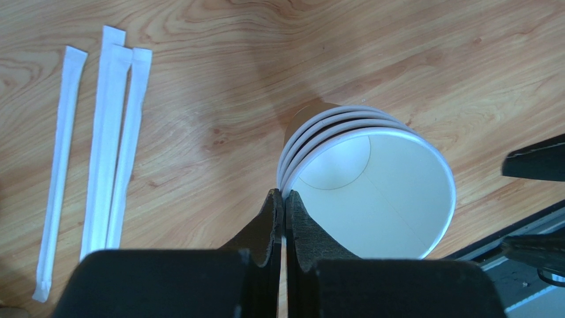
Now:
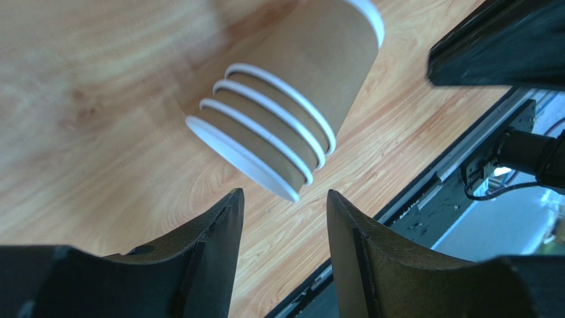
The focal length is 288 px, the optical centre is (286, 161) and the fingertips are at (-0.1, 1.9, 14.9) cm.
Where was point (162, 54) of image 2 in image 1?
[273, 110]
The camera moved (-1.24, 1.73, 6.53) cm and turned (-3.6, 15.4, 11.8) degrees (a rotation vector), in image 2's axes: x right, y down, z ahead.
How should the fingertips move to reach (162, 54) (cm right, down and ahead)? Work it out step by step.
Match in image 1: (273, 110)
Lens distortion: small
Corrected for the turn = (273, 110) rotated by (3.6, -15.4, -11.8) degrees = (179, 100)
Disparity in y = 100 - 54 = 46 px
Pixels from centre = 100 - 161 = -61 px
Depth = (focal length · move down - pixels from centre · move ahead) / disparity = (288 · 1.73 - (-61) · 6.53) / 46 = (498.24 - (-398.33)) / 46 = 896.57 / 46 = 19.5 cm
Right of the camera ≈ -8.5 cm
Down from the camera ≈ -7.4 cm
Offset = (right, down, depth) - fingertips = (-8.5, -7.4, 19.5) - (-0.1, 1.9, 14.9) = (-8.4, -9.3, 4.6) cm
Between the fingers? no
